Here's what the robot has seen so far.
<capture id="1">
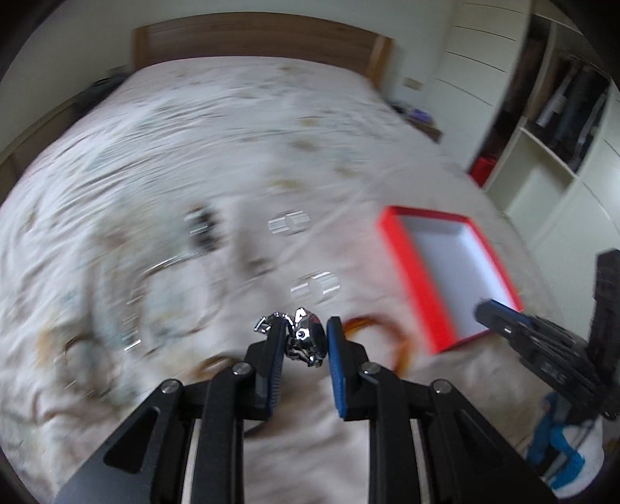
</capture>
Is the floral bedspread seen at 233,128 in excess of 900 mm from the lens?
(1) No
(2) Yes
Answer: 1
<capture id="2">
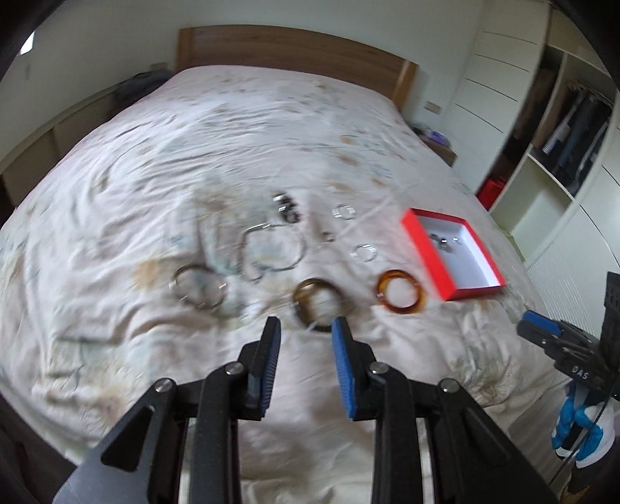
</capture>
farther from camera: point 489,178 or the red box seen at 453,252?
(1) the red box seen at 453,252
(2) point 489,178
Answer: 2
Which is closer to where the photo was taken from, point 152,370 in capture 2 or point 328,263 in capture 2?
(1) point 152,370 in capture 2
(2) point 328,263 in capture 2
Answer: 1
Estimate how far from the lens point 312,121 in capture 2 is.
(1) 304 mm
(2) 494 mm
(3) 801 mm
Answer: 3
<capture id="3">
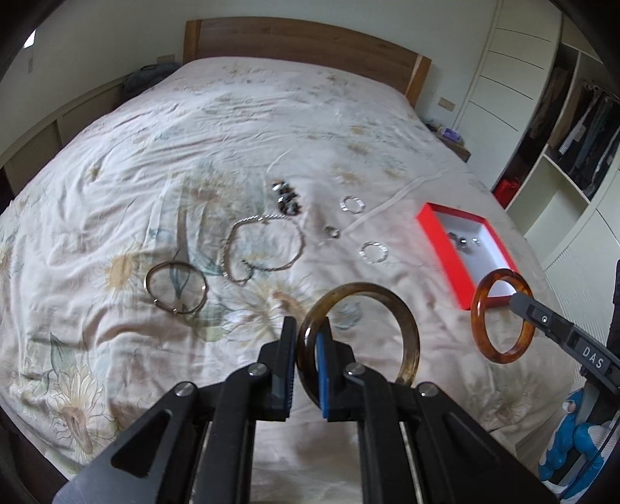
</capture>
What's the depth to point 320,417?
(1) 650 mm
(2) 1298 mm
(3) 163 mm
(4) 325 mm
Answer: 3
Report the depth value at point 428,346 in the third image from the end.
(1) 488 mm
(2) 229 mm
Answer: 2
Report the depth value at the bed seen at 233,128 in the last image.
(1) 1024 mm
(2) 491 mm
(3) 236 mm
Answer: 2
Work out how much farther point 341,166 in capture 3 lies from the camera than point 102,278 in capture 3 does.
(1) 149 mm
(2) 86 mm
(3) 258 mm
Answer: 3
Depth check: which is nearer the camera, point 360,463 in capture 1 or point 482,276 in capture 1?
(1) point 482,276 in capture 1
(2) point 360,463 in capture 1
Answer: 2
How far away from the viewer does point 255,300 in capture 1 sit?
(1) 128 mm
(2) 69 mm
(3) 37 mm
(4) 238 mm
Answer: 4
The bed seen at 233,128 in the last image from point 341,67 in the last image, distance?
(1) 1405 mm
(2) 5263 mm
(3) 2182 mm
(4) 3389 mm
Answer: 1
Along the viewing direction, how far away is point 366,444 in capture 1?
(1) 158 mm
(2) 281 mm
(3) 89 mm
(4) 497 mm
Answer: 1
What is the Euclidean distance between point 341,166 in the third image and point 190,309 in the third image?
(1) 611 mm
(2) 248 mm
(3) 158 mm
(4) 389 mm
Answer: 4
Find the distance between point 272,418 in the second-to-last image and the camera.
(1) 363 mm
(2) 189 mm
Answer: 2
